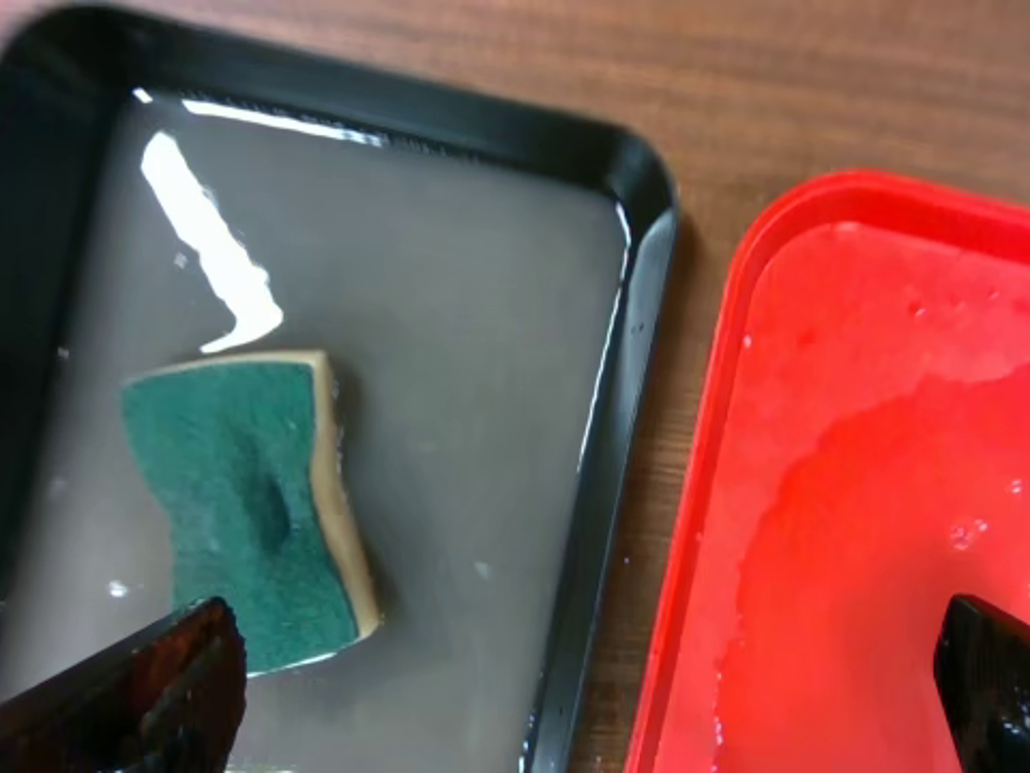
<question>After turning this image 90 degrees to the left, is the sponge in the bottom or top half?</question>
<answer>bottom</answer>
<question>Sweeping your eyes across from the right edge, would the sponge be seen before or after the midpoint?</question>
<answer>after</answer>
